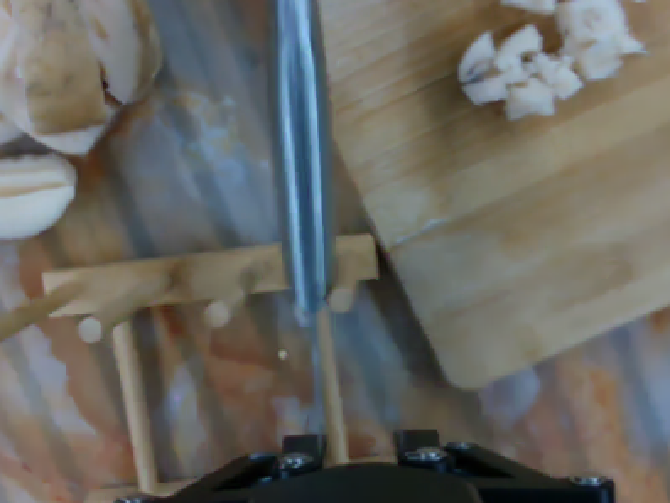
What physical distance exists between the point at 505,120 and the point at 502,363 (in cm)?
12.3

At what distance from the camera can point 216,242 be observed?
1.343ft

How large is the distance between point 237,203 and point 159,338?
85 millimetres

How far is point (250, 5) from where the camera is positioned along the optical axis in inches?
15.37

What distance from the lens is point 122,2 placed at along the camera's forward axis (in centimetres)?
36.7

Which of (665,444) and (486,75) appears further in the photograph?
(665,444)

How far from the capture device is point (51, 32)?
33.8 centimetres

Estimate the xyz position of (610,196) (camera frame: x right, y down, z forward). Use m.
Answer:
(0.135, -0.027, 0.369)

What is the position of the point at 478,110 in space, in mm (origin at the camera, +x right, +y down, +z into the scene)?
(70, -69, 369)

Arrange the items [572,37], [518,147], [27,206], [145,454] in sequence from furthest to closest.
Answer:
[145,454], [27,206], [518,147], [572,37]

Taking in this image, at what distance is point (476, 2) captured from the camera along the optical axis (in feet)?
1.19

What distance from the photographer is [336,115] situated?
1.236ft

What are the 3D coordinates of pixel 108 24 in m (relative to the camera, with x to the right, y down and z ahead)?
(-0.107, -0.107, 0.366)

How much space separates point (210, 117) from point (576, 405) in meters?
0.25

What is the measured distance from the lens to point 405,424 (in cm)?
41.3

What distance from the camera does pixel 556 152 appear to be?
1.210 ft

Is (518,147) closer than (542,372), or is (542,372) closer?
(518,147)

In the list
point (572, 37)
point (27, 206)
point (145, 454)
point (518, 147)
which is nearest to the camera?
point (572, 37)

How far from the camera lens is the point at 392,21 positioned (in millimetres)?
368

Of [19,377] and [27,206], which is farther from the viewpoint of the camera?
[19,377]

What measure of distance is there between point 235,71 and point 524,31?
0.15 meters

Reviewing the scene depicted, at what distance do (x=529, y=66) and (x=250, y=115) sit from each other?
143 mm

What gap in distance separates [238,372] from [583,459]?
0.19 meters
